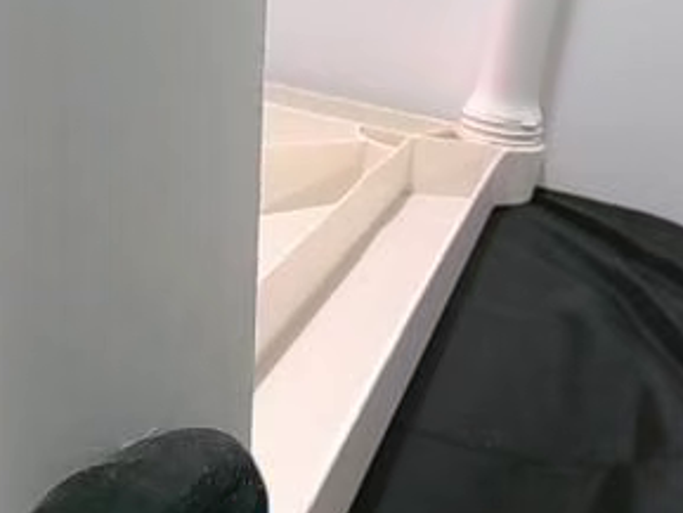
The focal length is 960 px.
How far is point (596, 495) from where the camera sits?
29.7 centimetres

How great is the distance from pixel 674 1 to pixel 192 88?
500 mm

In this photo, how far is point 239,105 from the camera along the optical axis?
10.2cm

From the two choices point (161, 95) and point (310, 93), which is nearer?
point (161, 95)

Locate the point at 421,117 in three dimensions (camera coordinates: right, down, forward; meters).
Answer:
(0.048, -0.081, 0.569)

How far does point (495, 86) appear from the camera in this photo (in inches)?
21.51

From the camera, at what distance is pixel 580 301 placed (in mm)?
459

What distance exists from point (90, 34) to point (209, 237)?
0.024m

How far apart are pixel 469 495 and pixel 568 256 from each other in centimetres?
24.8

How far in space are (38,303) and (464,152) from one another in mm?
463

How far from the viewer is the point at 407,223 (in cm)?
49.5

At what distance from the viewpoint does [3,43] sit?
86 mm

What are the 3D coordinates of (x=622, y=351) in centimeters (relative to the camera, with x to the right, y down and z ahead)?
(12.5, 4.2, 41.2)

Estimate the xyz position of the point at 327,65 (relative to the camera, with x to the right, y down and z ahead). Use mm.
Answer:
(-7, -111, 577)

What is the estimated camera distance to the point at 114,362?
0.098 metres

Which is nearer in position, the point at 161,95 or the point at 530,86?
the point at 161,95

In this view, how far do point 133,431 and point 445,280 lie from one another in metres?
0.327

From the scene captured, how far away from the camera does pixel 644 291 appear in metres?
0.486

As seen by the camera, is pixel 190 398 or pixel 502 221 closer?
pixel 190 398

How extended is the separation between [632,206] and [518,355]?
0.210 metres

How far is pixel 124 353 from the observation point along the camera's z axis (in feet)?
0.322
